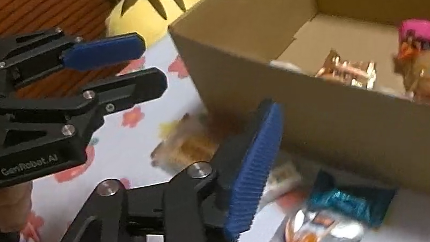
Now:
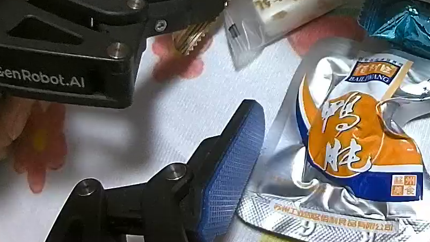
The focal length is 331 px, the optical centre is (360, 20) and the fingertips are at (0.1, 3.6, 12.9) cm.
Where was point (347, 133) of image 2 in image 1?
out of view
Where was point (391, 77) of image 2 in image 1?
[328, 225]
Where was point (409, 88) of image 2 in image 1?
[335, 232]
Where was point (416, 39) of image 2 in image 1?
[339, 206]
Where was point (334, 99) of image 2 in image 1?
[300, 231]
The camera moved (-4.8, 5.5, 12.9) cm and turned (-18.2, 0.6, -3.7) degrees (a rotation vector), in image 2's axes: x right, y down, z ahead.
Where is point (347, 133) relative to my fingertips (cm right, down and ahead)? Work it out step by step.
Match in image 1: out of view, so can't triangulate
Depth by eye ~ 10.2 cm
Right of the camera = (x - centre x) * depth / focal length = (347 - 360) * 10.2 / 331 = -0.4 cm
Down from the camera = (y - centre y) * depth / focal length = (133 - 20) * 10.2 / 331 = 3.5 cm
From the fingertips = (right, down, depth) - fingertips = (-0.4, 3.5, 10.2) - (0.1, 3.6, 12.9) = (-0.5, -0.1, -2.7) cm
Between the fingers? maybe
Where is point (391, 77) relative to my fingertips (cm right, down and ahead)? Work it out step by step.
Match in image 1: (328, 225)
Lens distortion: too large to triangulate
Depth by eye ~ 11.9 cm
Right of the camera = (x - centre x) * depth / focal length = (391 - 360) * 11.9 / 331 = 1.1 cm
Down from the camera = (y - centre y) * depth / focal length = (77 - 20) * 11.9 / 331 = 2.0 cm
From the fingertips = (right, down, depth) - fingertips = (1.1, 2.0, 11.9) - (0.1, 3.6, 12.9) = (1.0, -1.6, -1.0) cm
Between the fingers? no
